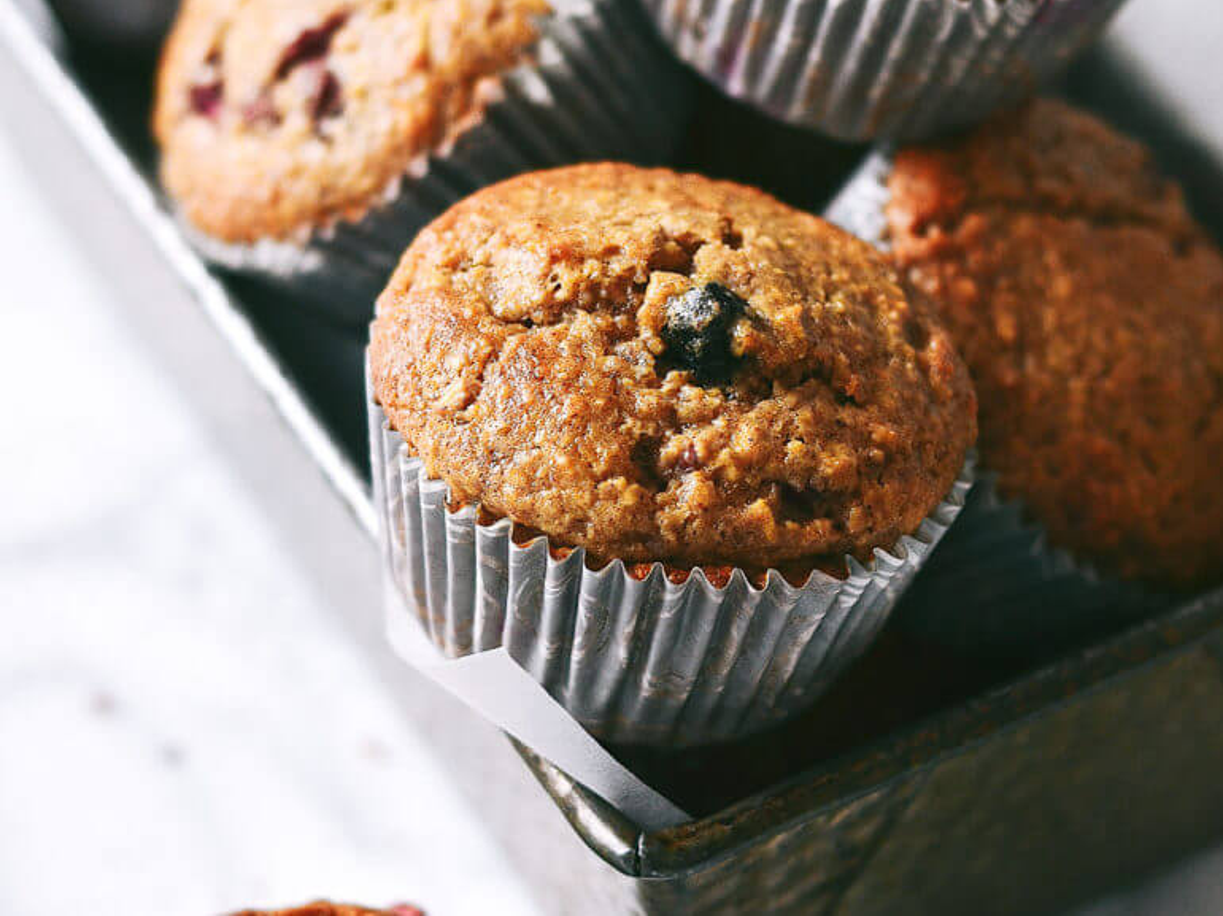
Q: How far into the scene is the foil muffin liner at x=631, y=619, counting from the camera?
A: 25.1 centimetres
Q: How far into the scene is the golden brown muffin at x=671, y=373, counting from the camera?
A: 25.5 centimetres
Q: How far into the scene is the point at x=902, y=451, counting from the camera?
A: 25.8 centimetres
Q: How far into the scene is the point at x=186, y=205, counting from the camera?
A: 33.4 centimetres
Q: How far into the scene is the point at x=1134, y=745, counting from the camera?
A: 29.6 centimetres
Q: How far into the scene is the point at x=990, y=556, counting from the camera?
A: 30.1 centimetres
